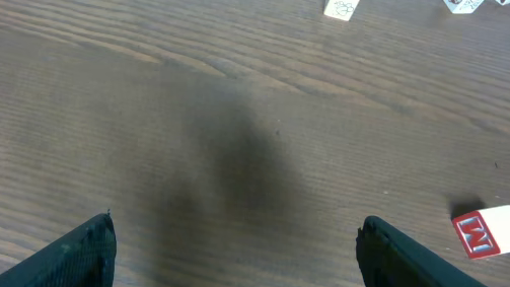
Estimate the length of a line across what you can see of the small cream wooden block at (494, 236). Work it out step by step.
Actual size ≈ 3.0 cm
Edges: (488, 208), (498, 253)
Apparent size = √((498 − 488)² + (253 − 208)²) = 46 px
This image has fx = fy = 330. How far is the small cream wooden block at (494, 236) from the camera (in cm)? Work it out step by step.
Depth = focal length × actual size ÷ apparent size = 330 × 3.0 ÷ 46 = 21.5 cm
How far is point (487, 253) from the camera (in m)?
0.23
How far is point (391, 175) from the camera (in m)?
0.27
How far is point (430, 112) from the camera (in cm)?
31.4
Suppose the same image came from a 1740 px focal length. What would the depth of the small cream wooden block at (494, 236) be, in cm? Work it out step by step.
Depth = focal length × actual size ÷ apparent size = 1740 × 3.0 ÷ 46 = 113.5 cm
